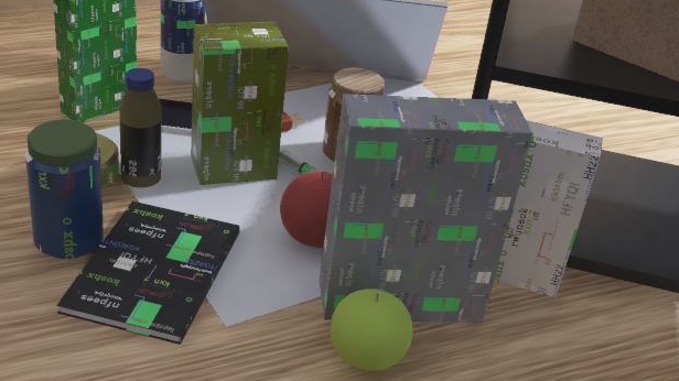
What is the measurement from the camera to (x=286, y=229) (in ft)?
3.295

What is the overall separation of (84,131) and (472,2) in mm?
886

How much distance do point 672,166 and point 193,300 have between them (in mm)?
637

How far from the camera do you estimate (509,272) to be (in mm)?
963

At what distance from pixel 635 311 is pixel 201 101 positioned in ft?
1.642

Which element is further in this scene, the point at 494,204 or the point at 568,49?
the point at 568,49

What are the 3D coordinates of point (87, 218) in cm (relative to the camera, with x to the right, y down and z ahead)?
(-24.8, 2.8, 90.3)

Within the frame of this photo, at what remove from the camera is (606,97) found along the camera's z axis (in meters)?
0.893

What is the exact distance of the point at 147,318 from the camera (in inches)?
33.50

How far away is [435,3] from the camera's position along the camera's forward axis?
1143mm

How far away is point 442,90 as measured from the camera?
1.312 m

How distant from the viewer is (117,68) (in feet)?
3.733

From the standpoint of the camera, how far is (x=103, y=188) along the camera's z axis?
40.21 inches

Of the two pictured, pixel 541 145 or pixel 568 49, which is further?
pixel 568 49

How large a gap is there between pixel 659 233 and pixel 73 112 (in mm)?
702

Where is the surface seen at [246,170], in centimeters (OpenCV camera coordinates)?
(-10.7, -2.3, 106.1)

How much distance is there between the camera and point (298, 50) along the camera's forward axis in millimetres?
1277

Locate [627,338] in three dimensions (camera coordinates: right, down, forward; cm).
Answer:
(28.0, 14.4, 92.4)

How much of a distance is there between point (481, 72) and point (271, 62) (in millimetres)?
228

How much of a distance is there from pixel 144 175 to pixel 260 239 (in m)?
0.157
